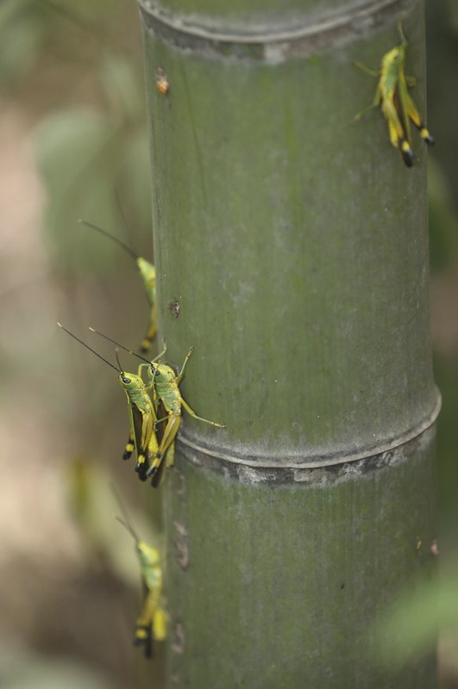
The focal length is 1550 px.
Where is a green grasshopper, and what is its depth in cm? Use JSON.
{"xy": [152, 590], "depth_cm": 40.9}
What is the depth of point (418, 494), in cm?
35.3
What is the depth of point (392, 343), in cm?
33.0
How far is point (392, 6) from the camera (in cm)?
30.3
